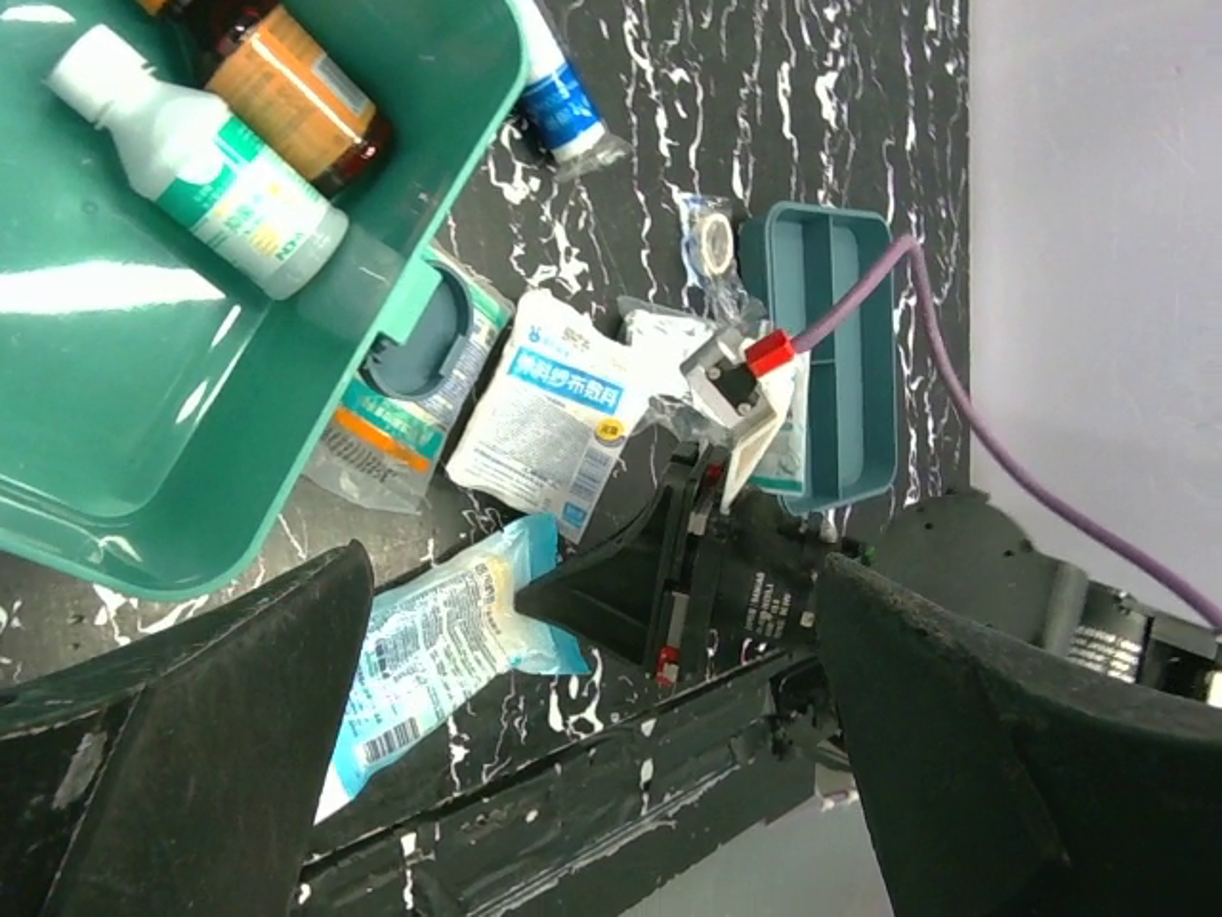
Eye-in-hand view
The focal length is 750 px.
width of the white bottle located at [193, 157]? 0.041 m
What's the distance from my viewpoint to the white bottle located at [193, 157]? 0.256 m
